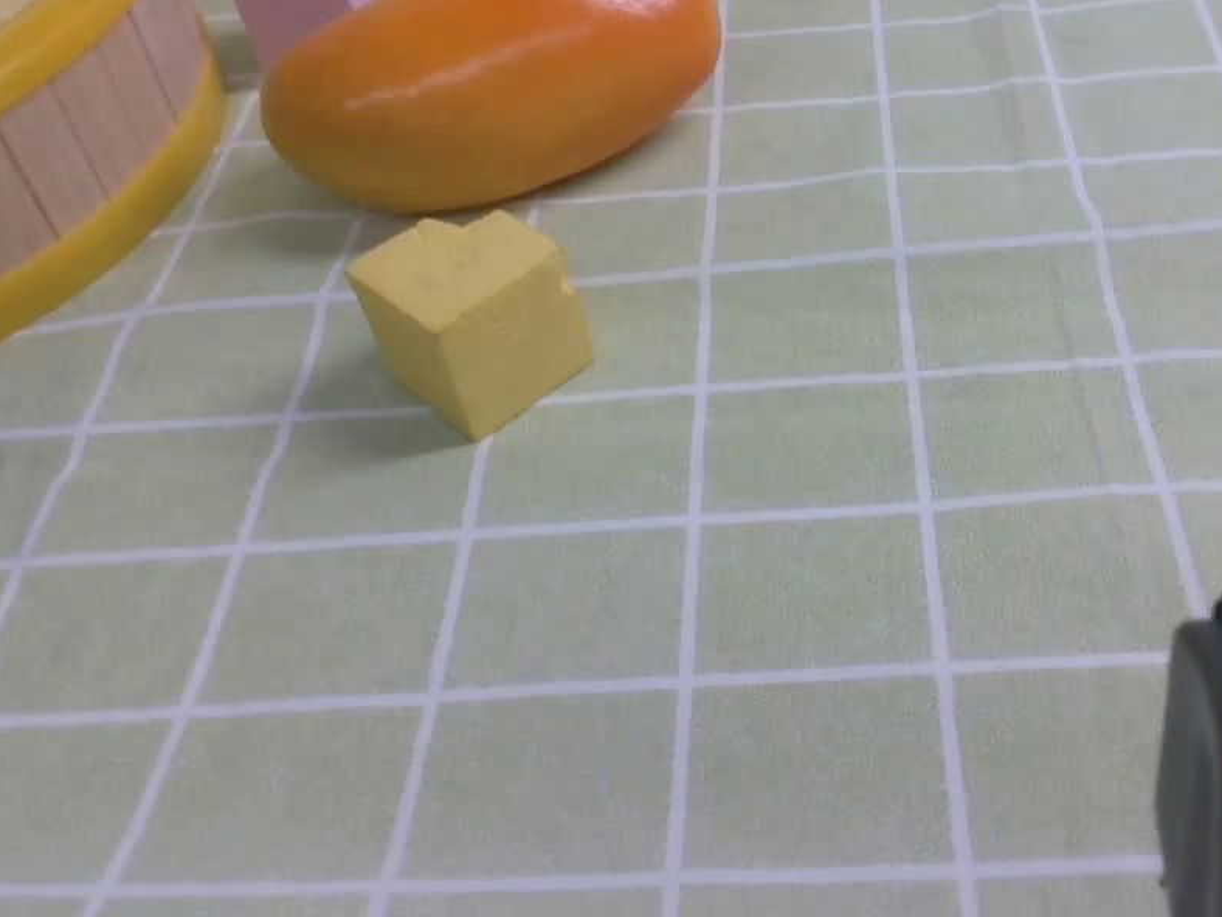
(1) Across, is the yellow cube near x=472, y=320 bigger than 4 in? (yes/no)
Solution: No.
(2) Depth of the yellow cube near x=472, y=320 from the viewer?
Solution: The yellow cube near x=472, y=320 appears at a camera distance of 30.5 cm.
